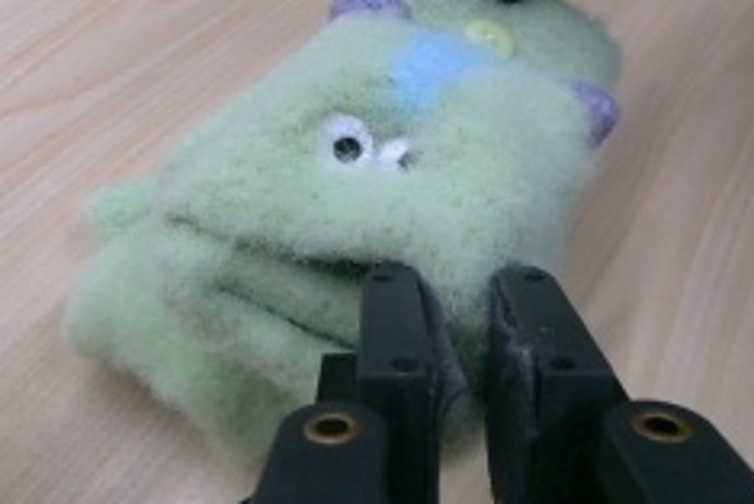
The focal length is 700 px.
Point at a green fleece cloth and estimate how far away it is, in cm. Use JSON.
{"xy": [399, 152], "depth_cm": 9.7}
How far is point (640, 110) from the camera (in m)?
0.24
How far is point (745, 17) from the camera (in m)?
0.27
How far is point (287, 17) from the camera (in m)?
0.25
